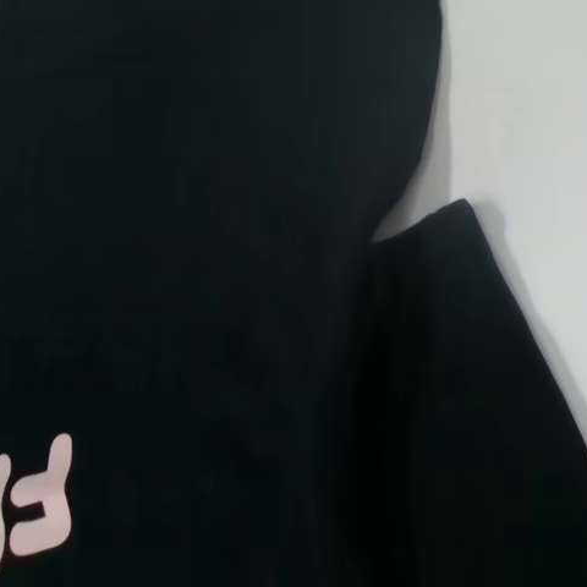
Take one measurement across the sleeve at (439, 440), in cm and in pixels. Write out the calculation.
Actual size ≈ 7.0 cm
Edges: (355, 475), (560, 390)
Size in the image = √((560 − 355)² + (475 − 390)²) = 222 px
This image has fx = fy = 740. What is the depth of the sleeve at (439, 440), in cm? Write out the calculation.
Depth = focal length × actual size ÷ size in the image = 740 × 7.0 ÷ 222 = 23.3 cm
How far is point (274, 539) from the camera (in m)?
0.25
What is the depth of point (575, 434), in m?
0.22
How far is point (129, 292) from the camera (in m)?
0.33
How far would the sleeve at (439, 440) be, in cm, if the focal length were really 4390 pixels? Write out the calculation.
Depth = focal length × actual size ÷ size in the image = 4390 × 7.0 ÷ 222 = 138.4 cm
